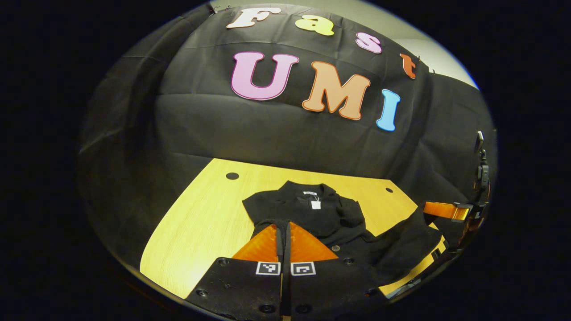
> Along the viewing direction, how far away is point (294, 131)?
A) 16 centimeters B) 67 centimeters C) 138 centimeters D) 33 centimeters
B
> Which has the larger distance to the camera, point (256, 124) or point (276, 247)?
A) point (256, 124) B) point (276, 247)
A
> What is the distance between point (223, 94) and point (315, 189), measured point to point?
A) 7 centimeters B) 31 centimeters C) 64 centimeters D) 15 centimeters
C
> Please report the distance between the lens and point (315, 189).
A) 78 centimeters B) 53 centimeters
B
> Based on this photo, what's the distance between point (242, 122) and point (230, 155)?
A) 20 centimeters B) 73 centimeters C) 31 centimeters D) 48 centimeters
A
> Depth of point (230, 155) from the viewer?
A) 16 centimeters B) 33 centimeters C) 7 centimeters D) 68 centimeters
D
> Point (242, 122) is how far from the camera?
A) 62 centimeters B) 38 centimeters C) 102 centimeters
A
